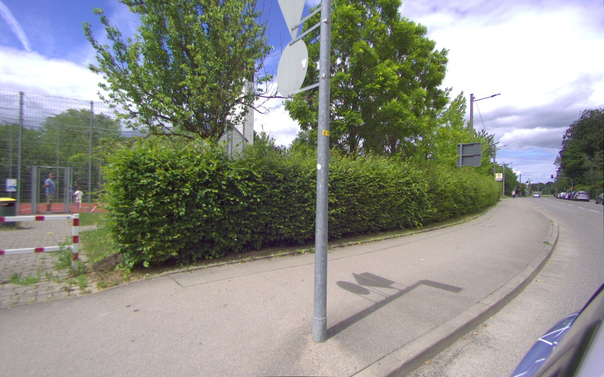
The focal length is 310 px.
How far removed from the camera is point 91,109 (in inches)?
579

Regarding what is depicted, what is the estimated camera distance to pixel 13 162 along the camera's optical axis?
70.5 feet

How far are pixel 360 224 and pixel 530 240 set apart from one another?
15.4 feet

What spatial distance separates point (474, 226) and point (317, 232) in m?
6.86

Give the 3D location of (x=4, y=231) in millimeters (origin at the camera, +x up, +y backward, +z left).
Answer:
(-1198, -8335, 7826)

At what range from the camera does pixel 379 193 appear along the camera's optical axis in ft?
27.7

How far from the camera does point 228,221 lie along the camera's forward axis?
5552 millimetres

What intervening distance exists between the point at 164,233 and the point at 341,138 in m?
7.97

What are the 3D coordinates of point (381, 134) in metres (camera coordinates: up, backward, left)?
(1.73, -11.18, -2.98)

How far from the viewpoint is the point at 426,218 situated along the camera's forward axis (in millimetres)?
10749

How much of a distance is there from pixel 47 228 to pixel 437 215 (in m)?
12.7

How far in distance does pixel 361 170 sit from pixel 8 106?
17060 mm

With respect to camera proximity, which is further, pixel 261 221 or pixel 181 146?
pixel 261 221

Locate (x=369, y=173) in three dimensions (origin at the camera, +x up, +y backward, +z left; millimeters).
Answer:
(273, -7901, -1799)

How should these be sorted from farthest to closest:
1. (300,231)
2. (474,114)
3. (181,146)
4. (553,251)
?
(474,114)
(553,251)
(300,231)
(181,146)

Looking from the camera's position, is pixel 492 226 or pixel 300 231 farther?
pixel 492 226

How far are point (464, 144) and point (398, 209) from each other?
15349 mm

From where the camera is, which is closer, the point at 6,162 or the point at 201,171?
the point at 201,171

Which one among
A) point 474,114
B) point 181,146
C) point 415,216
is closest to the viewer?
point 181,146

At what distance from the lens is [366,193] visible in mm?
8005

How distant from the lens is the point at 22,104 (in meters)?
13.5

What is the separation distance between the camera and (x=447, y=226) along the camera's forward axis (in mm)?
10686

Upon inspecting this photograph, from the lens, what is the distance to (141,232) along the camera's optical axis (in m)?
4.78
